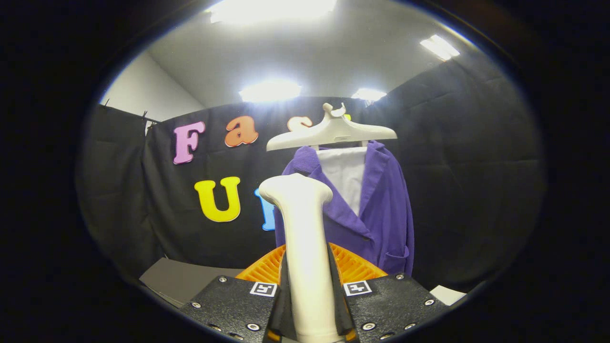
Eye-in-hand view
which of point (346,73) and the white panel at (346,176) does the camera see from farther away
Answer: point (346,73)
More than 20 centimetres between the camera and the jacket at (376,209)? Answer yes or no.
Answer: yes
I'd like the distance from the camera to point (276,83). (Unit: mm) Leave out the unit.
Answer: 2490
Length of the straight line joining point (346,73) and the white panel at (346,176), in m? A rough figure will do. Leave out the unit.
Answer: 3.04
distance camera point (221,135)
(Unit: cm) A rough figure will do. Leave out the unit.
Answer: 89
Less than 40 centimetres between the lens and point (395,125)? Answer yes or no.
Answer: no
